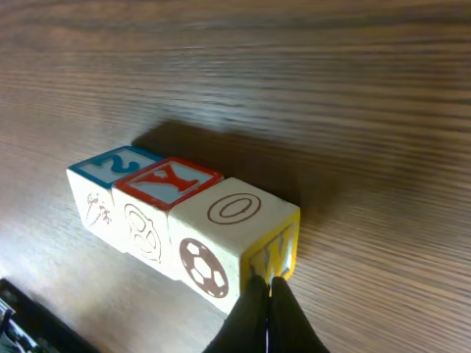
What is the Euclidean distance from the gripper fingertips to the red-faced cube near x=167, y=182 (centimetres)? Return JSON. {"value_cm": 5.2}
